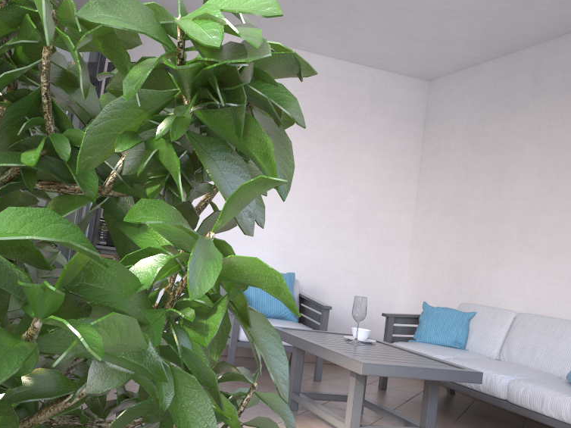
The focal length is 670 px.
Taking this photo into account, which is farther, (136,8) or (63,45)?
(63,45)

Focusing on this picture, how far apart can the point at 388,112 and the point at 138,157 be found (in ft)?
21.5

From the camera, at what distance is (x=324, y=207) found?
642 cm

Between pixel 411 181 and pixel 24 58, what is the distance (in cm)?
660

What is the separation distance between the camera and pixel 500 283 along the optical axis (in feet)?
18.1

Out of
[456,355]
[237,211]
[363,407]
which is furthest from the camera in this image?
[456,355]

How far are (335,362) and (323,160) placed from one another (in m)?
3.16

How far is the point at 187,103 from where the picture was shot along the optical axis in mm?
309

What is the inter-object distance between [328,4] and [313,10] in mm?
178

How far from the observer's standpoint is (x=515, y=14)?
16.2 feet

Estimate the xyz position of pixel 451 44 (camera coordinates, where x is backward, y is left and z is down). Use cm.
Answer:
(-572, -140, -144)

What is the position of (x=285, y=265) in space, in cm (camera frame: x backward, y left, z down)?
(-625, 1, 48)

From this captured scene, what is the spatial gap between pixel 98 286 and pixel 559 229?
17.0 feet

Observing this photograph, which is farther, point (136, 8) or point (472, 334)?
point (472, 334)

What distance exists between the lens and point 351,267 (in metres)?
6.52

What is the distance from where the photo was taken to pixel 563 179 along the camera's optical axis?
5.06 metres

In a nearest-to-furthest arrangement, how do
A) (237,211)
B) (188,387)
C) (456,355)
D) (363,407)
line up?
1. (188,387)
2. (237,211)
3. (363,407)
4. (456,355)

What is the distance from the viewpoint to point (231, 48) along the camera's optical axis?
0.28m

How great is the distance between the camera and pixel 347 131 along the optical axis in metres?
6.52

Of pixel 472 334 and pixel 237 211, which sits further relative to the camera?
pixel 472 334

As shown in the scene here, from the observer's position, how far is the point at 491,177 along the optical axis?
19.0ft

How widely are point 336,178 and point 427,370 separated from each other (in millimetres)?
3253

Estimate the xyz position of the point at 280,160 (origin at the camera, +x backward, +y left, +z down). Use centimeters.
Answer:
(-31, 0, -3)
